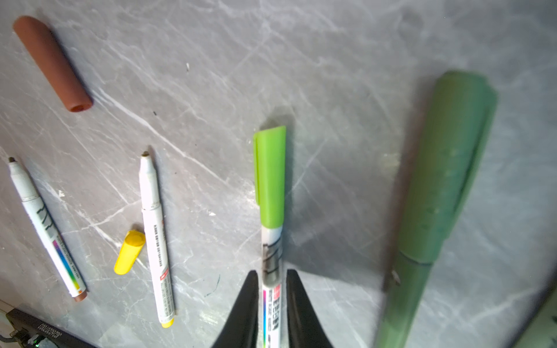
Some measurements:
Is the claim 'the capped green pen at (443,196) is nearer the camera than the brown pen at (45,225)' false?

no

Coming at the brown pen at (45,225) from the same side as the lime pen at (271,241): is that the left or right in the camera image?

right

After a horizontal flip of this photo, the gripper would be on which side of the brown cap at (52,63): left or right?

left

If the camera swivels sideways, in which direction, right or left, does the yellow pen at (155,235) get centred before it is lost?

left

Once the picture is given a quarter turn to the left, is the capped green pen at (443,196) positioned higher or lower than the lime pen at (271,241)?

higher

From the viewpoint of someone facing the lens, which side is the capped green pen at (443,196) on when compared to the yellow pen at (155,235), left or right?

left

